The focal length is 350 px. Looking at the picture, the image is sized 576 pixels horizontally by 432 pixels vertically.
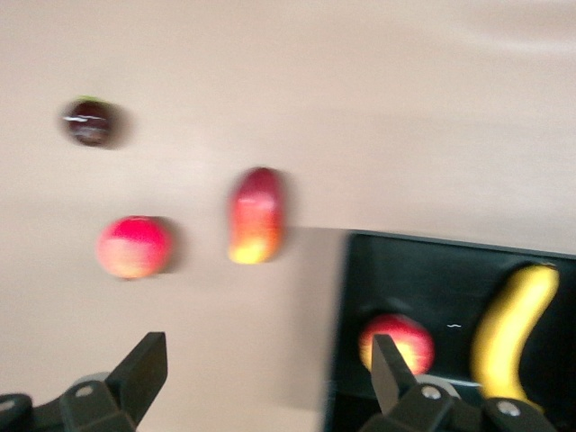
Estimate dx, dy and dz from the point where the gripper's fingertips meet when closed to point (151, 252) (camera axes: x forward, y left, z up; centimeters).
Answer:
(26.3, 16.1, 2.2)

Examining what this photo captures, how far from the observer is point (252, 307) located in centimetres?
47.5

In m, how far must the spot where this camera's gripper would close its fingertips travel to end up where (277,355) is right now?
0.336

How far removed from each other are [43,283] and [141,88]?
31.9 centimetres

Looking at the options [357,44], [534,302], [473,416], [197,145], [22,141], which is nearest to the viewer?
[473,416]

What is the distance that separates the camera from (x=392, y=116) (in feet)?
1.423

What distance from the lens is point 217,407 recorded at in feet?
1.618

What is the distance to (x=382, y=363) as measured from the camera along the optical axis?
0.131 meters

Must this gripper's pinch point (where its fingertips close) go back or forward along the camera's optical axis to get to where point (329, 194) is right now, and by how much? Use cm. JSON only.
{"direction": "forward", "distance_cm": 28.6}

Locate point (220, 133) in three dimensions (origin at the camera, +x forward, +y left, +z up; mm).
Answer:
(461, 92, 114)

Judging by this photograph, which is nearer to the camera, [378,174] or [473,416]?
[473,416]

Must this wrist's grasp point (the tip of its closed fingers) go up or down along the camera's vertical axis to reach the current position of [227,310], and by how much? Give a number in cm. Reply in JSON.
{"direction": "down", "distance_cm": 6.3}

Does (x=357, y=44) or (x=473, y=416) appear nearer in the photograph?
(x=473, y=416)

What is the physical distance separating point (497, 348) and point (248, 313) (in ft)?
1.001

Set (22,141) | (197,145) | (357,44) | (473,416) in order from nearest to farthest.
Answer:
(473,416) → (357,44) → (197,145) → (22,141)

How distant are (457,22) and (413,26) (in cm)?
5.2

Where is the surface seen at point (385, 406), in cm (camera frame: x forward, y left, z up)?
(12.3, -3.4, -6.6)

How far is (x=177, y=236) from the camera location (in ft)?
1.574

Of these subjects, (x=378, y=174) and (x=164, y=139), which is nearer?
(x=378, y=174)

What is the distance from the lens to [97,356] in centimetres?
51.0

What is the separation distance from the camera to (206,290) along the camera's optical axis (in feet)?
1.579

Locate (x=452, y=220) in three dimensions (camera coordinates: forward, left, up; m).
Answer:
(0.436, -0.202, 0.000)

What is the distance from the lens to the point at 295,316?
0.469m

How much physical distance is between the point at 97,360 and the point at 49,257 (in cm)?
16.7

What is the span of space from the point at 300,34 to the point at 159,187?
10.74 inches

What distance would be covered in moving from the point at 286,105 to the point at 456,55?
0.707 feet

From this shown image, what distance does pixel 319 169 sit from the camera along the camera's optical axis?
449 mm
